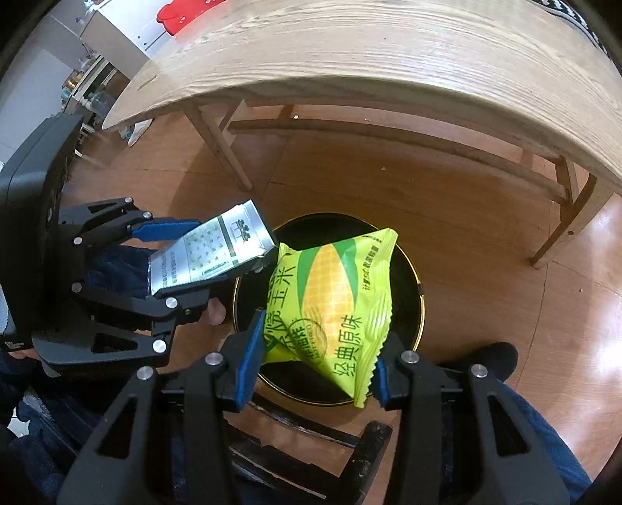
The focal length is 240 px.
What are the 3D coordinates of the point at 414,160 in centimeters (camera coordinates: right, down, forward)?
(26.7, -24.6, 54.6)

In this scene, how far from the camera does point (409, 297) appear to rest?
25.8 cm

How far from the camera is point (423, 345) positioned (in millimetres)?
453

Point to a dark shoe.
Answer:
(490, 361)

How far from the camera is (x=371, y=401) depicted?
45.4 centimetres

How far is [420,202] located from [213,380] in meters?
0.563

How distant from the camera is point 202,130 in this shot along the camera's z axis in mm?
386

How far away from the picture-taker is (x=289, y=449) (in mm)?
472

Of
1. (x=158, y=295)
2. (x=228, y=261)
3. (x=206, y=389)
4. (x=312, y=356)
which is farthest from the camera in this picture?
(x=228, y=261)

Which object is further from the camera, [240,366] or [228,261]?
[228,261]

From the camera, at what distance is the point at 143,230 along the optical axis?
0.485 ft

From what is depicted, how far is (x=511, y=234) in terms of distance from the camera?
0.428 metres

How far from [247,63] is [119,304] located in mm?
205

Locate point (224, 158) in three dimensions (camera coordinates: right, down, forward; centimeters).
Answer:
(-20.2, -22.3, 49.4)

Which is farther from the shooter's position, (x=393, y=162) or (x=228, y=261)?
(x=393, y=162)

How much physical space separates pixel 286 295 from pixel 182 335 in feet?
2.325

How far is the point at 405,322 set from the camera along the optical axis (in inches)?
10.29

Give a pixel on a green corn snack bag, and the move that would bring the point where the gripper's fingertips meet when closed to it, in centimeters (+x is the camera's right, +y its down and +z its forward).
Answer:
[334, 299], offset (0.8, -1.9, -3.7)

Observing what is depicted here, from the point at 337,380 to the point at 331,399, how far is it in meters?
0.220

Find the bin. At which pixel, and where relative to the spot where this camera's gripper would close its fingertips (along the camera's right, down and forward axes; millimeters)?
[408, 280], offset (109, -7, 129)
